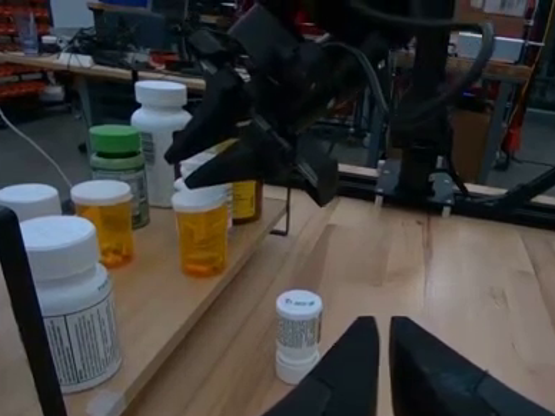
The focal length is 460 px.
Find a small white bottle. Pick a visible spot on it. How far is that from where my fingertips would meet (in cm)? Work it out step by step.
Where the fingertips would meet: at (390, 342), depth: about 11.0 cm
Small white bottle: at (73, 283), depth: about 24.9 cm
Ahead = object depth - fingertip depth = 24.9 - 11.0 = 13.9 cm
Right of the fingertips: about -15.9 cm
Down from the fingertips: about -0.7 cm
Straight-line distance = sqrt(ahead^2 + right^2 + down^2) = sqrt(13.9^2 + (-15.9)^2 + (-0.7)^2) = 21.1 cm
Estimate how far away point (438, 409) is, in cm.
7.1
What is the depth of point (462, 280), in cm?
54.5
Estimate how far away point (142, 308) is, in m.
0.356
